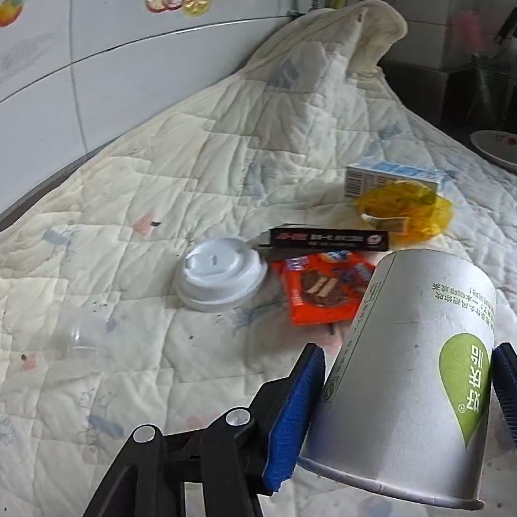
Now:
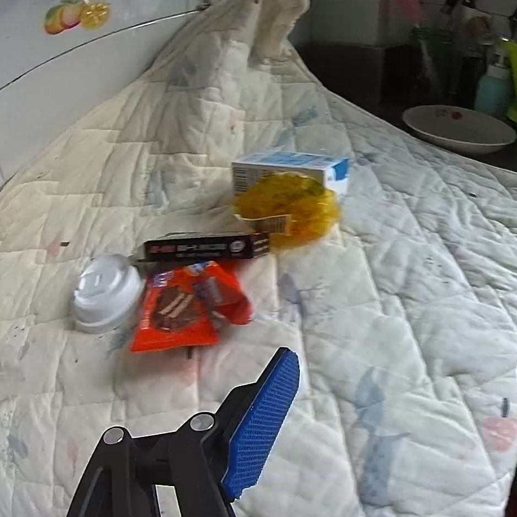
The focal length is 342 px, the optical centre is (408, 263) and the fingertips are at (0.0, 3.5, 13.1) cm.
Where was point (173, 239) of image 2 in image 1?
[304, 229]
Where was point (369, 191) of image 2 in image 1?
[458, 204]
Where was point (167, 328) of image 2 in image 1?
[322, 305]
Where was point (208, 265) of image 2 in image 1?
[346, 254]
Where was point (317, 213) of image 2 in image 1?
[432, 218]
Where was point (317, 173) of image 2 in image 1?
[432, 184]
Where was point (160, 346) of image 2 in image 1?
[318, 320]
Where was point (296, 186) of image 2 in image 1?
[412, 193]
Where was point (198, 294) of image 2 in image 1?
[341, 278]
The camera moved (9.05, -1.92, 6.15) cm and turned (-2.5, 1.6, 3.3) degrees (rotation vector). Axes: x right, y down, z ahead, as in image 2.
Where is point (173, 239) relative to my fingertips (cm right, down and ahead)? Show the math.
Match in image 1: (304, 229)
Lens distortion: too large to triangulate
Depth by eye ≈ 23.2 cm
Right of the camera ≈ -19.3 cm
Down from the camera ≈ -1.9 cm
Offset = (right, down, depth) - fingertips = (-19.3, -1.9, 23.2) - (0.0, 3.5, 13.1) = (-19.3, -5.4, 10.1) cm
Between the fingers? no
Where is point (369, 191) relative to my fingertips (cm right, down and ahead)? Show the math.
Match in image 1: (458, 204)
Lens distortion: small
Without the rotation = (458, 204) rotated by (2.5, -1.6, -3.3) degrees = (445, 186)
Disparity in x = 445 - 369 = 76 px
Pixels from centre = 445 - 408 = 37 px
Depth = (focal length · move right - pixels from centre · move ahead) / disparity = (342 · 9.05 - 37 · 6.15) / 76 = (3095.1 - 227.55) / 76 = 2867.55 / 76 = 37.7 cm
Right of the camera ≈ -4.5 cm
Down from the camera ≈ -8.1 cm
Offset = (right, down, depth) - fingertips = (-4.5, -8.1, 37.7) - (0.0, 3.5, 13.1) = (-4.5, -11.6, 24.6) cm
Between the fingers? no
